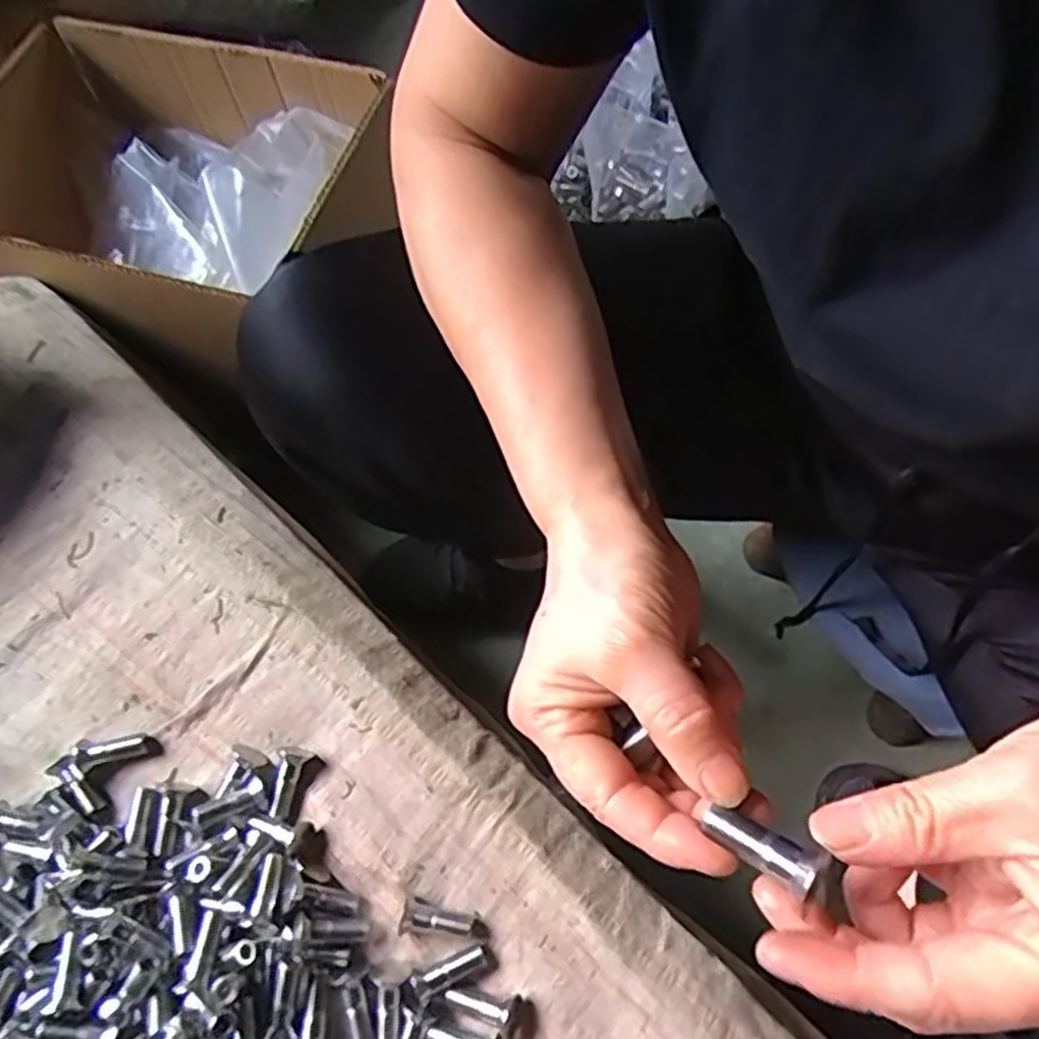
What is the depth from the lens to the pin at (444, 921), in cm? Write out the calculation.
Edge pixels: (399, 922), (490, 931)
Physical span across the view ≈ 4.4 cm
Apparent span = √((490 - 399)² + (931 - 922)²) = 91 px
Focal length ≈ 780 px
Distance = focal length × physical span / apparent span = 780 × 4.4 / 91 = 37.7 cm
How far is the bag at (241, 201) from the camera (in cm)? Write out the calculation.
Edge pixels: (108, 176), (329, 176)
Physical span across the view ≈ 19.2 cm
Apparent span = 329 - 108 = 221 px
Distance = focal length × physical span / apparent span = 780 × 19.2 / 221 = 67.8 cm
